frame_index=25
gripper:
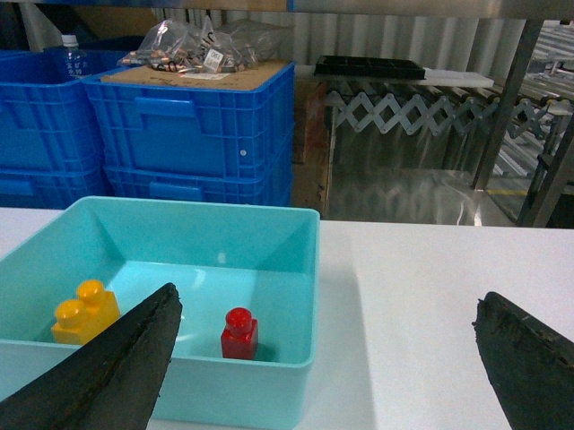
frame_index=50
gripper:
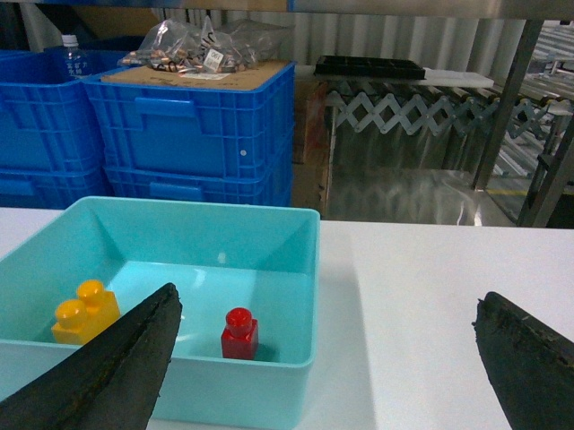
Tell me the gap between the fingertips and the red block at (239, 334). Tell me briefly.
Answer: About 0.269 m straight-line.
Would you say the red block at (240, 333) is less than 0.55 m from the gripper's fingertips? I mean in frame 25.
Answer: yes
